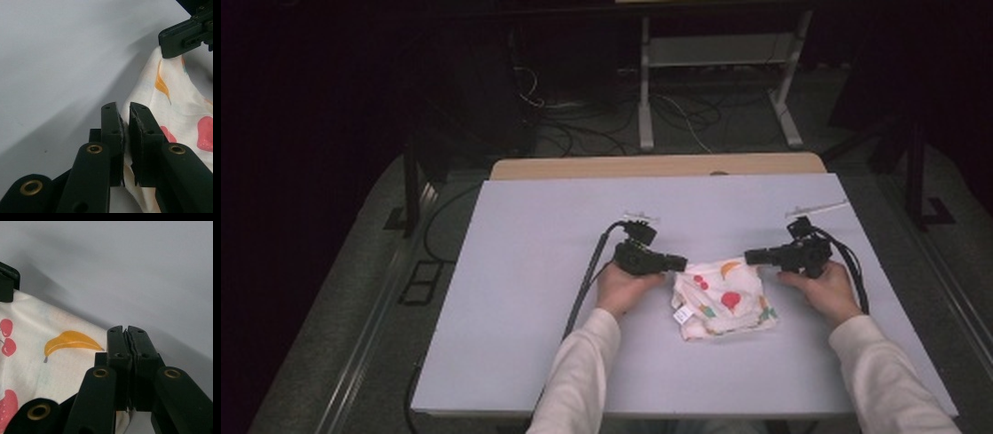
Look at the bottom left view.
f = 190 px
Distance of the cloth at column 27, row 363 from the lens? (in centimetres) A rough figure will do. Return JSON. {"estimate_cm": 14}
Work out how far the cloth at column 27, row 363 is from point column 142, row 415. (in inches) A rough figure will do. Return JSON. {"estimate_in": 3}
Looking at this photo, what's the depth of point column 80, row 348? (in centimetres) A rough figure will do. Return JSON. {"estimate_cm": 12}
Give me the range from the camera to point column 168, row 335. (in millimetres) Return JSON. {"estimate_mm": 129}
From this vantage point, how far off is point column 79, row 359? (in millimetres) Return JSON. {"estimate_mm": 122}
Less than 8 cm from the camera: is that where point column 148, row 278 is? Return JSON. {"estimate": false}
